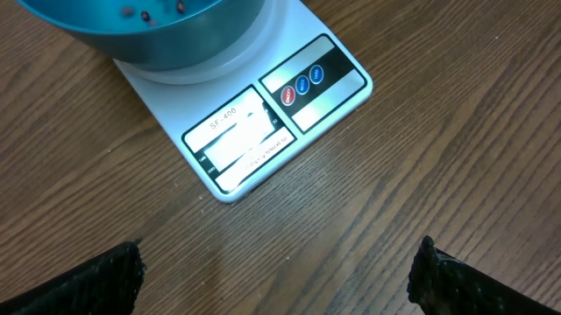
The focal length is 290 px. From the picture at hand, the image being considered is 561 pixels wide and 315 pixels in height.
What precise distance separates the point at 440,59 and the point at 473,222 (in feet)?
0.45

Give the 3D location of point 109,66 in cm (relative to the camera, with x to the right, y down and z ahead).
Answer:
(-15.3, -8.2, 25.1)

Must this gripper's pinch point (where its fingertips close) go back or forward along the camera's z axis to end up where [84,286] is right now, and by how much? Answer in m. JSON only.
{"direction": "back", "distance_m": 0.027}

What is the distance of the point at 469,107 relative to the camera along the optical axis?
9.13 inches

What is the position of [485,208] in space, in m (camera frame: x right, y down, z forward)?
(0.152, 0.038, 0.211)

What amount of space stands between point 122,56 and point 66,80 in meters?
0.12

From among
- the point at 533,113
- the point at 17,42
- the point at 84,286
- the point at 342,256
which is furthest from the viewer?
the point at 17,42

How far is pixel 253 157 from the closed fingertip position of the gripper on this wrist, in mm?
121

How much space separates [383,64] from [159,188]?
0.696 ft

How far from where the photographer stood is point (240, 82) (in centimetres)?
21.9

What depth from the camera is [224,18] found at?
15.7 centimetres

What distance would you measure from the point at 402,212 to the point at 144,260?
195 millimetres

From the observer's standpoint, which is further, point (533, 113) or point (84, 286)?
point (533, 113)

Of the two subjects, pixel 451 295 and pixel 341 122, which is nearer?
pixel 451 295

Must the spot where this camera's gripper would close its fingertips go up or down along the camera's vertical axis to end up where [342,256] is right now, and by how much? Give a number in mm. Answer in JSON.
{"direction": "down", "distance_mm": 38}

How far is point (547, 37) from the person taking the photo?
24.6 cm

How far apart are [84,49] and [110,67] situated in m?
0.03

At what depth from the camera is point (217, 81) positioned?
21.9 cm

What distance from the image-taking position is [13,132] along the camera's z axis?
0.24 meters

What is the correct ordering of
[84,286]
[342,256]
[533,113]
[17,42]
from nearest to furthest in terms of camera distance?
[84,286] → [342,256] → [533,113] → [17,42]

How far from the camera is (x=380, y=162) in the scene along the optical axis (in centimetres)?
22.2

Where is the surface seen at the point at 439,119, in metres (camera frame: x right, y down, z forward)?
(0.128, -0.032, 0.230)

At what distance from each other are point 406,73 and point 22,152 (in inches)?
12.88

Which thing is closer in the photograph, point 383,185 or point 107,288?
point 107,288

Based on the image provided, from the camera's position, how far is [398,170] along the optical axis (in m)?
0.22

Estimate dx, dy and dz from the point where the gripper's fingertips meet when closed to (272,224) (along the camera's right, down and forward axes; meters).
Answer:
(-0.006, 0.016, 0.117)

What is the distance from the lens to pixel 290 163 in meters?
0.22
